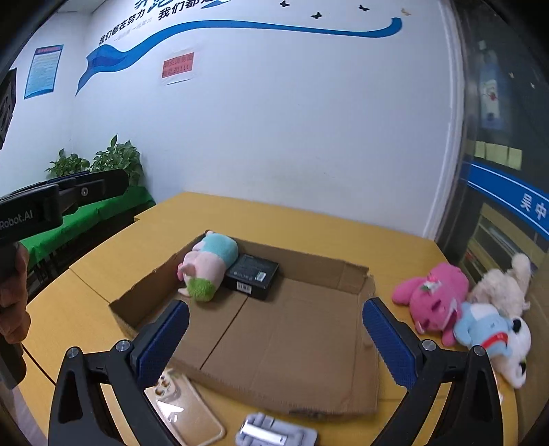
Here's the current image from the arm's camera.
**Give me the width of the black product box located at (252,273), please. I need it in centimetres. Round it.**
11 cm.

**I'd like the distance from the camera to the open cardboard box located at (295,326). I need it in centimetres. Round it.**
42 cm.

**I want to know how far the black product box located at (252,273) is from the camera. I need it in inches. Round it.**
19 in.

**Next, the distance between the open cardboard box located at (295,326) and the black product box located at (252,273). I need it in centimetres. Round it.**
16 cm.

